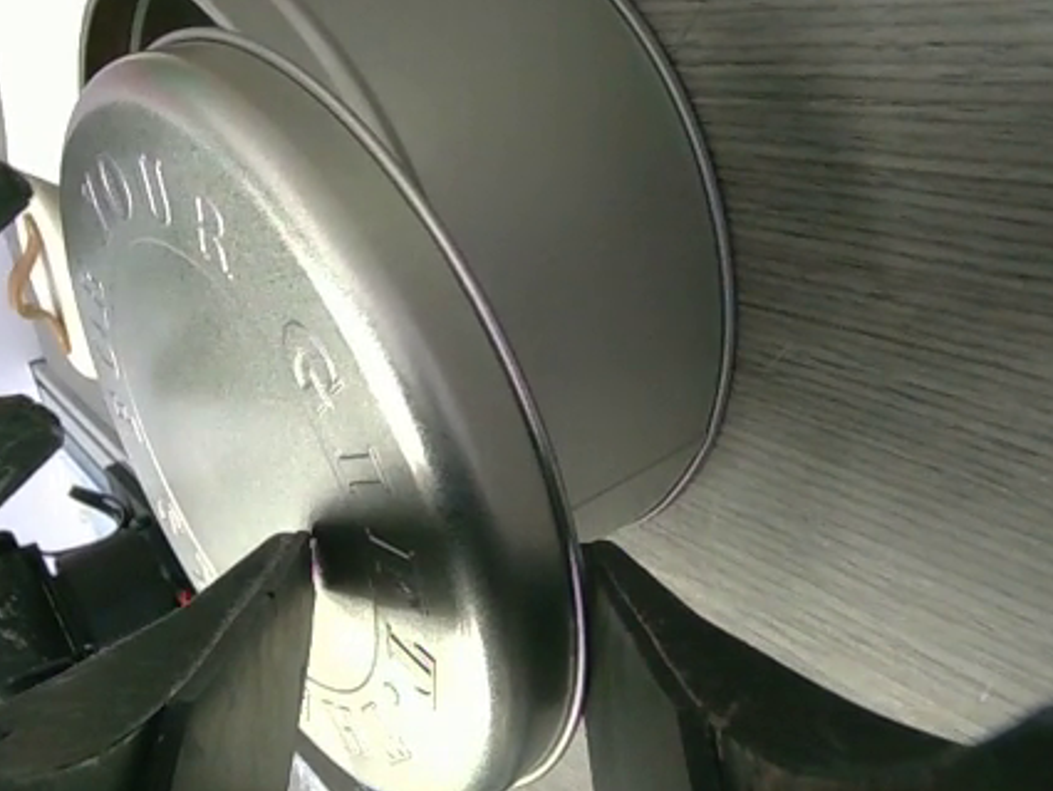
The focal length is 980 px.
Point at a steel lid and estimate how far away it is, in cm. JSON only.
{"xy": [305, 365], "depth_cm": 13.2}
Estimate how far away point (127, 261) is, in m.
0.166
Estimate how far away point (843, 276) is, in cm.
14.6
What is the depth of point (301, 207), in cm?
12.0
